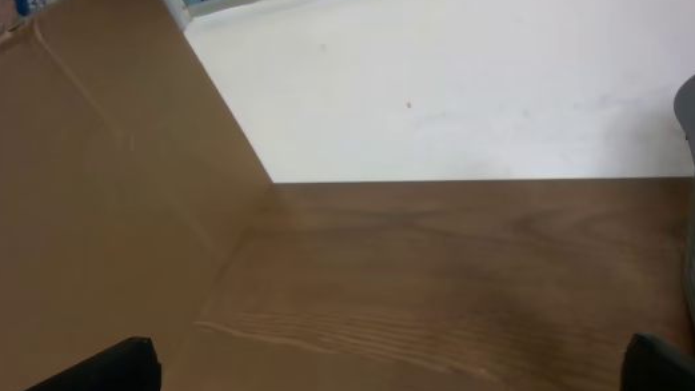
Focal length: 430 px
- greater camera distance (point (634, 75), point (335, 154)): point (335, 154)
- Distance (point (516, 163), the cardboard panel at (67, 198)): 65.7 centimetres
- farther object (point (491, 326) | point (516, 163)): point (516, 163)
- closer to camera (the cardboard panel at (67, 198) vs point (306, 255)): the cardboard panel at (67, 198)
